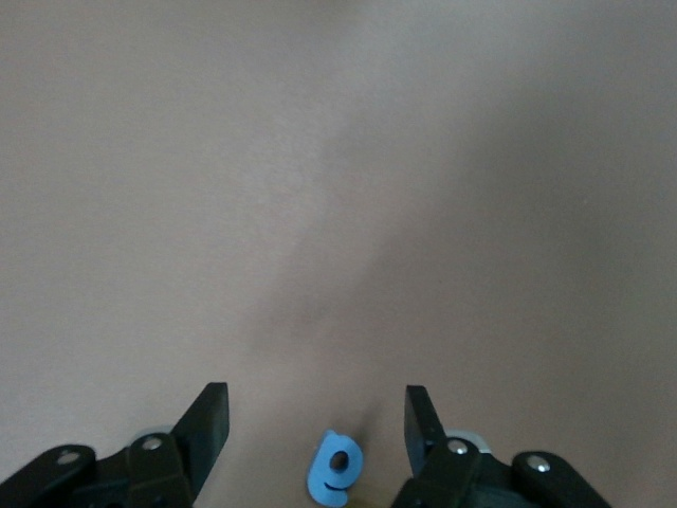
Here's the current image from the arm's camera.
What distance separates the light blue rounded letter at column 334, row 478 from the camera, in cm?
Depth: 20.4 cm.
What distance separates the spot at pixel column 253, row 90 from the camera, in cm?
Depth: 22.5 cm.
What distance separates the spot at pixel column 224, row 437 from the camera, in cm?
Depth: 15.4 cm.
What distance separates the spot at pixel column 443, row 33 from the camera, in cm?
Depth: 24.8 cm.
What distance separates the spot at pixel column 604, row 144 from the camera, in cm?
Depth: 25.9 cm.
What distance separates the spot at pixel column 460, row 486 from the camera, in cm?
Depth: 9.1 cm.
